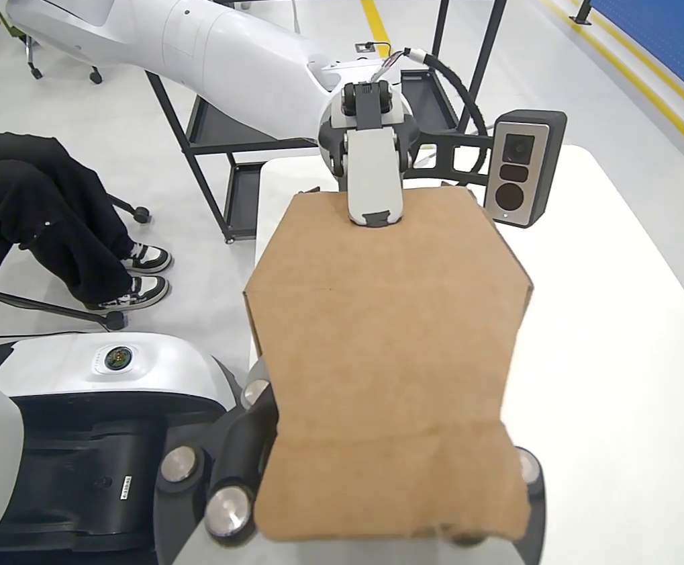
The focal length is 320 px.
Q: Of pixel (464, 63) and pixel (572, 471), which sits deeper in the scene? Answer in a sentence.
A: Given pixel (464, 63) and pixel (572, 471), the farther one from the lens is pixel (464, 63).
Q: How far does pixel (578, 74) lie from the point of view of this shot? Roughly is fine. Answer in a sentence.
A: In this image, the depth of pixel (578, 74) is roughly 1746 mm.
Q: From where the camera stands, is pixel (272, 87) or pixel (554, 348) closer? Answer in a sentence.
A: Between pixel (272, 87) and pixel (554, 348), the one closer to the camera is pixel (272, 87).
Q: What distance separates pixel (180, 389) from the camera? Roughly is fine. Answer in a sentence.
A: Along the camera's viewing axis, pixel (180, 389) is 580 mm out.
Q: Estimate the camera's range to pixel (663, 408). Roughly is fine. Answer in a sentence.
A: Pixel (663, 408) sits 333 mm from the camera.
